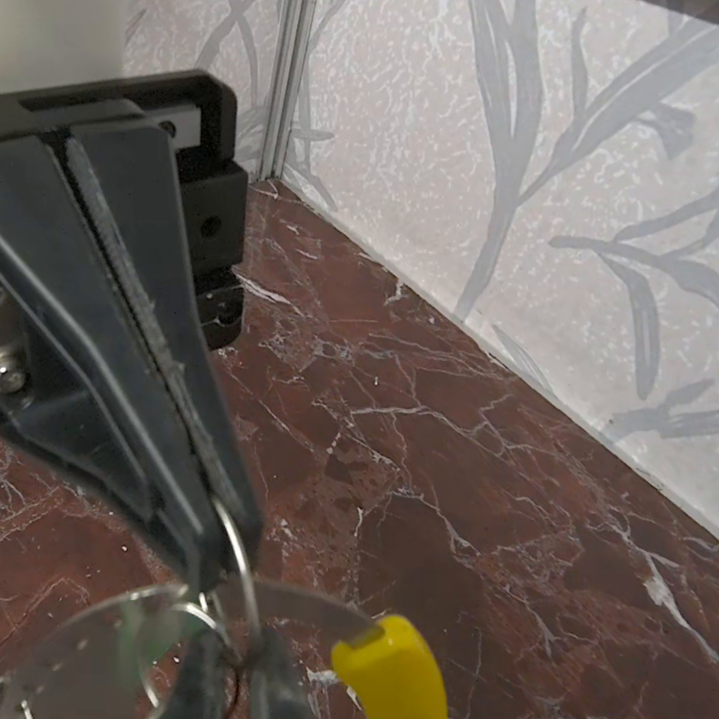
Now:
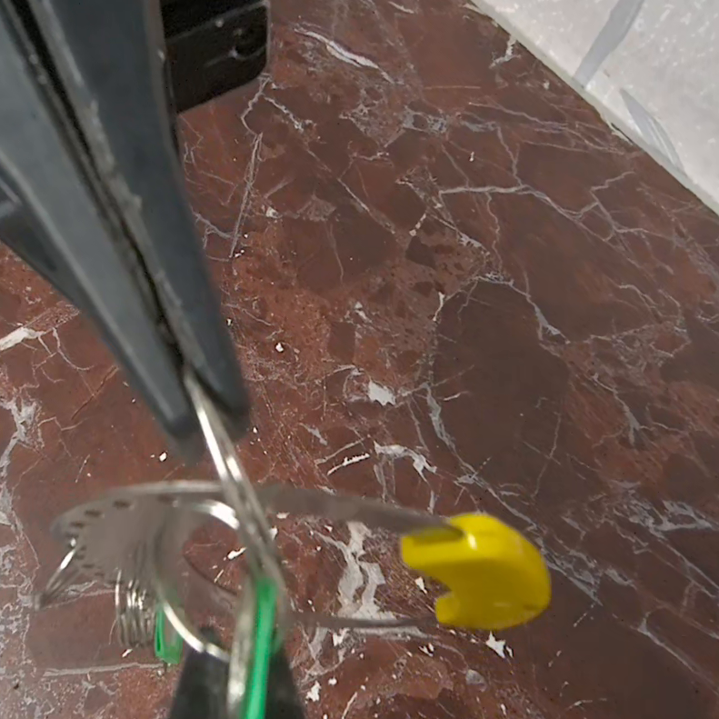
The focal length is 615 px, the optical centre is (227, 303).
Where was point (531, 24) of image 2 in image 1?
[414, 270]
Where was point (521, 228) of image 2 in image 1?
[425, 445]
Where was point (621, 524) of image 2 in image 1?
out of view
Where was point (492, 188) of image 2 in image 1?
[396, 409]
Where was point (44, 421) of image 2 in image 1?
out of view
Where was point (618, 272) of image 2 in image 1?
[513, 485]
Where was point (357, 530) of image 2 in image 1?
out of view
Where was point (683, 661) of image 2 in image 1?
out of view
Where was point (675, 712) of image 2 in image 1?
out of view
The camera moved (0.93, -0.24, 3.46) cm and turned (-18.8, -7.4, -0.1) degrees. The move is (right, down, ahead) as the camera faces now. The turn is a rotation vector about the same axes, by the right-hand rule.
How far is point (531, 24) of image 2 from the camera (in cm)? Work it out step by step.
Match in image 1: (414, 270)
Lens distortion: small, but non-square pixels can throw off triangulation
Depth by eye ≈ 67.5 cm
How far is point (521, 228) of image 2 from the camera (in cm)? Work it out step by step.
Match in image 1: (425, 445)
Lens distortion: small, but non-square pixels can throw off triangulation
Depth by eye ≈ 52.8 cm
